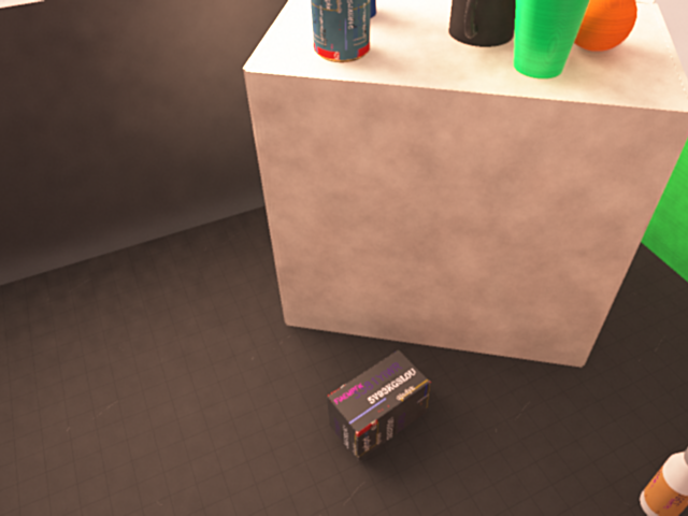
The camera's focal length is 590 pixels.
Query: Please give distance of the box at (377, 404) from the spot at (208, 59). [cm] A rough figure will do. Leave out the unit.
Result: 63
Query: I'd like the distance from the camera to the bottle at (678, 482). [cm] A rough figure will do. Leave out the unit.
Result: 67
Query: From the camera, how far is the box at (377, 404) in cm? A rough figure will do. Leave out the unit.
Result: 78
Query: Work out how far the spot at (30, 74) is from the camera's viewpoint. [cm] A rough figure will do. Leave out the unit.
Result: 90
Query: Quick one: how much further out is the spot at (208, 59) than the spot at (458, 301) in cm? A rough figure will do. Leave out the unit.
Result: 14
Query: Which is farther out, the spot at (67, 238) or the spot at (39, 5)?
Result: spot at (67, 238)
Query: Is it more than 40 centimetres from the camera to the spot at (427, 470)? Write 1 for yes and 0 for no.
Result: 1
